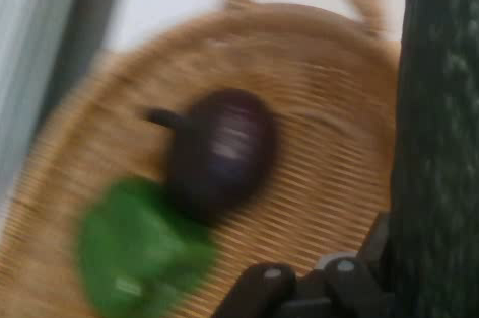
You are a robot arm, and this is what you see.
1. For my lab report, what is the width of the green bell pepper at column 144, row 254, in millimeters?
74 millimeters
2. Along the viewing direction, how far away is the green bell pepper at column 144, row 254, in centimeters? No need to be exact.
34 centimeters
